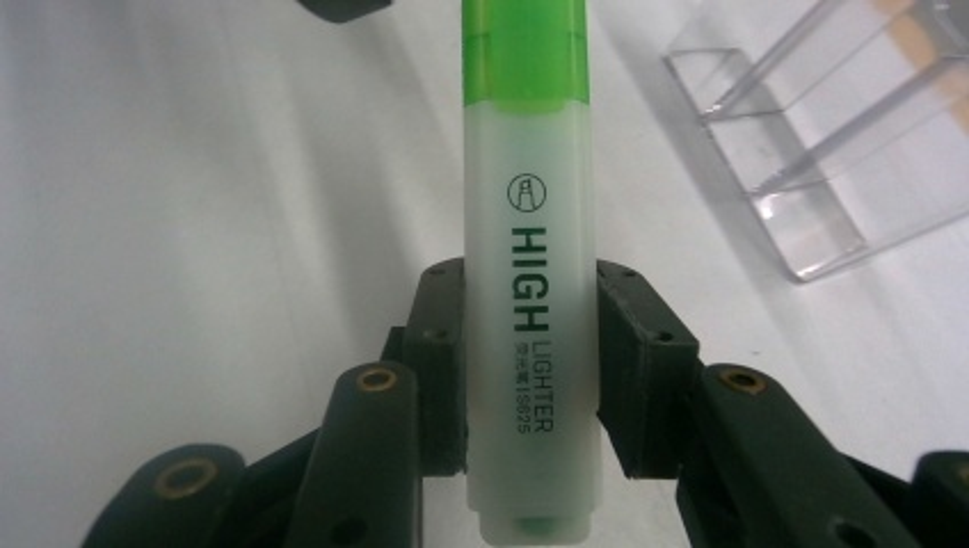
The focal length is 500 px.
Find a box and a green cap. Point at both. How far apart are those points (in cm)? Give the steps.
Box: pixel (849, 149), depth ≈ 17.9 cm
Green cap: pixel (522, 51), depth ≈ 7.6 cm
Difference across the image ≈ 12.7 cm
Depth difference = 17.9 − 7.6 = 10.3 cm
Straight-line distance = √(difference across the image² + depth difference²) = √(12.7² + 10.3²) = 16.4 cm
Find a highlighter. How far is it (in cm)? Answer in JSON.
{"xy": [531, 309], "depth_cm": 7.8}
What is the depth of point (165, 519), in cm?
5.1
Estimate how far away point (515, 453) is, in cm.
8.0
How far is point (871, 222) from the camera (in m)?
0.23
